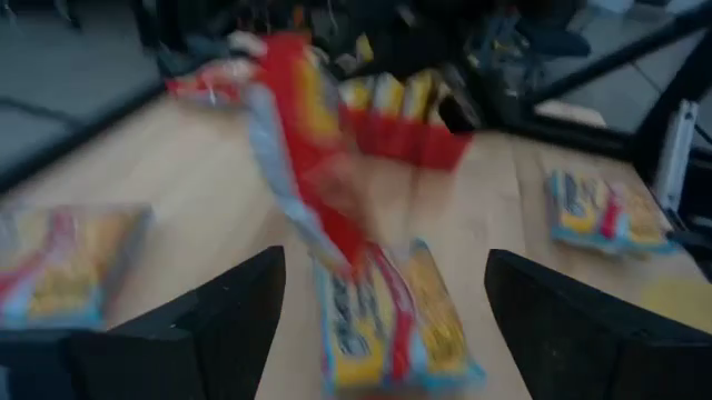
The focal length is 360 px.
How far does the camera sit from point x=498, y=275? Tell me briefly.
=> Around 3.8 inches.
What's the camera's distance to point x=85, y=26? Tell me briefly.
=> Depth: 108.0 inches.
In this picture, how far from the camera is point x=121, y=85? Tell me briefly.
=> About 85.6 inches.
